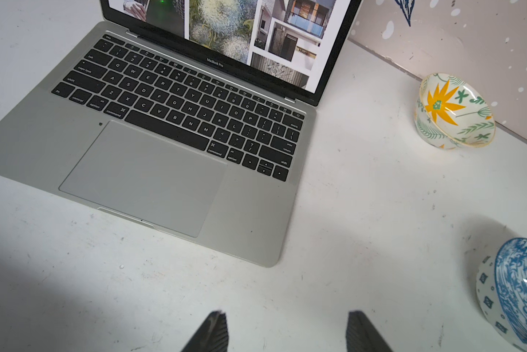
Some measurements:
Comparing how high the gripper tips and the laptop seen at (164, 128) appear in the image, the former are lower.
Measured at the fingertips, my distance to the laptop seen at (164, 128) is 10.4 in.
